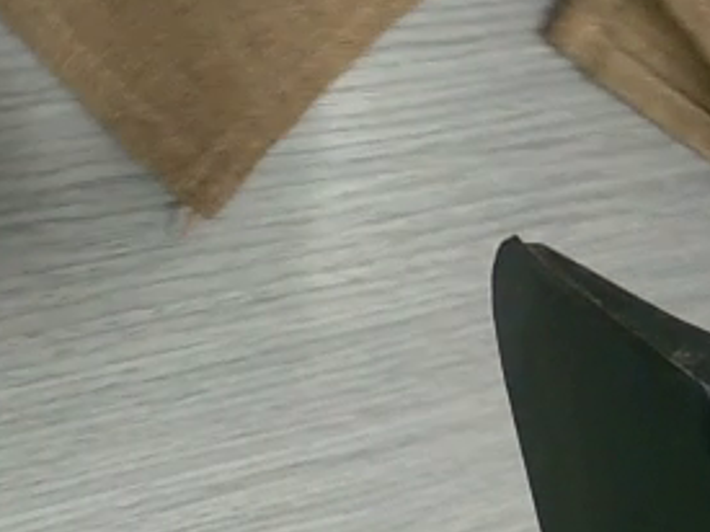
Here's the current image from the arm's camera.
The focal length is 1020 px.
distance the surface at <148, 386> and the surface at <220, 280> approx 2.6 centimeters
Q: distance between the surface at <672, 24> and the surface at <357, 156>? I get 8.2 centimeters.
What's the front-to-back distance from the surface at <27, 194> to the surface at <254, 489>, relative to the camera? 4.2 centimeters farther.
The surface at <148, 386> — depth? About 20.6 centimeters.
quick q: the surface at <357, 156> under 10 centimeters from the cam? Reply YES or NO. NO
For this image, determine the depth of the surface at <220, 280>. Its depth is about 20.6 centimeters.
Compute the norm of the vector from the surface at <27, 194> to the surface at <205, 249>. About 3.8 centimeters apart.
